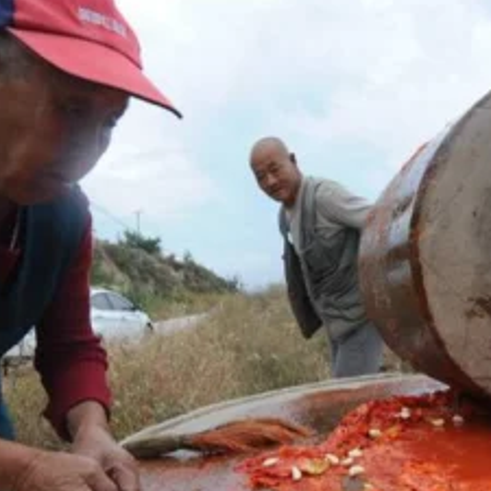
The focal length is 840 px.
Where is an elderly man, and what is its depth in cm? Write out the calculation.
Position in the image: (321, 256)
Endpoints: (278, 138), (363, 374)
Span in pixels = sqrt((363 - 278)^2 + (374 - 138)^2) = 251 px
Actual span: about 89.4 cm
Depth = focal length * actual span / span in pixels = 840 * 89.4 / 251 = 299.2 cm
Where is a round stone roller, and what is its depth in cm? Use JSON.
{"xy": [489, 247], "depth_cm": 134.5}
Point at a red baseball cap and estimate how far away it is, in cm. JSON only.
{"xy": [60, 18], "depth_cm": 96.4}
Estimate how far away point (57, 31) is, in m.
0.959
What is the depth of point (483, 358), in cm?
135.2
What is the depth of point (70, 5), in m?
0.977
